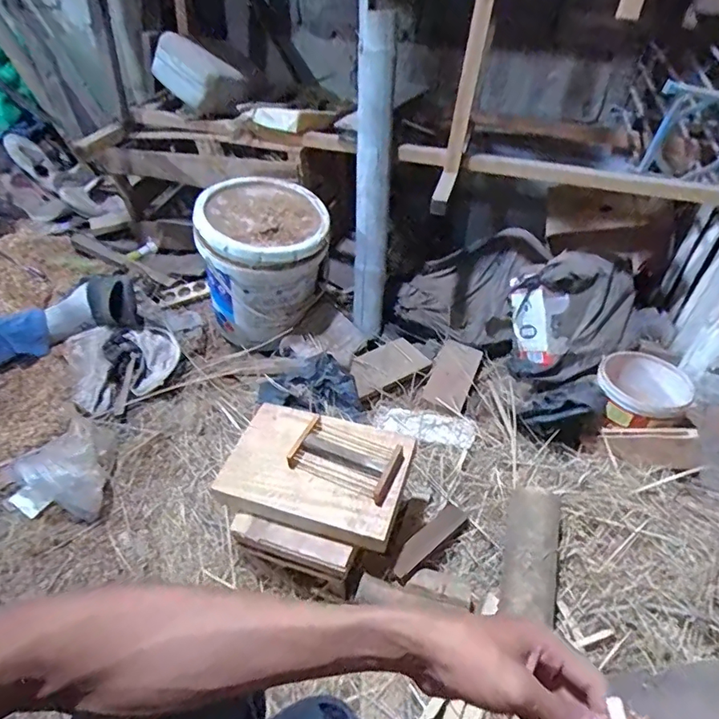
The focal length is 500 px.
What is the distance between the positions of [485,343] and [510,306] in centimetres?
10.8

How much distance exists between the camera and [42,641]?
28.2cm

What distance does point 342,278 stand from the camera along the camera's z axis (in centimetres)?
151.1

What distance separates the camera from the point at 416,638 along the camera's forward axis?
1.040 feet

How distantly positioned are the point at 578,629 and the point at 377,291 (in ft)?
2.71

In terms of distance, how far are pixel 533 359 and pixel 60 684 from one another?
1.09 m

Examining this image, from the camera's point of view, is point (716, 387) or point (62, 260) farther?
point (62, 260)

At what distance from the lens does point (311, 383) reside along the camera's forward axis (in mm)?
1126

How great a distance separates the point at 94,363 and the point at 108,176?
2.289 ft

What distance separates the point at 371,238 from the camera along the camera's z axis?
3.894 ft

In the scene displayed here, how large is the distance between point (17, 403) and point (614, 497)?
122.4cm

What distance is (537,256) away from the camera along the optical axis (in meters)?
1.27

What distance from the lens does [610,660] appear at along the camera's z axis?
29.74 inches

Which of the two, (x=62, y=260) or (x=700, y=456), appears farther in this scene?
(x=62, y=260)

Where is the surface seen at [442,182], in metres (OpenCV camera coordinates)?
(0.173, -0.369, 1.053)

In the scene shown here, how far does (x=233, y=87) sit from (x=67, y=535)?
1.21 meters

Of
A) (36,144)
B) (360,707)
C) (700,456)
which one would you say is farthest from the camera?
(36,144)

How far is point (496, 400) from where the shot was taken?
1180 millimetres

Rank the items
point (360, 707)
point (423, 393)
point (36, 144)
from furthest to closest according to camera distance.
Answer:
point (36, 144), point (423, 393), point (360, 707)

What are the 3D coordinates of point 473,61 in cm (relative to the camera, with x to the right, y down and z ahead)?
(22.0, -57.8, 97.8)

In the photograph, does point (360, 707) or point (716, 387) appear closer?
point (360, 707)

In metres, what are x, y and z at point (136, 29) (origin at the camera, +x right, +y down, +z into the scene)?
(-0.656, -0.973, 1.488)

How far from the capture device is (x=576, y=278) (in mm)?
1154
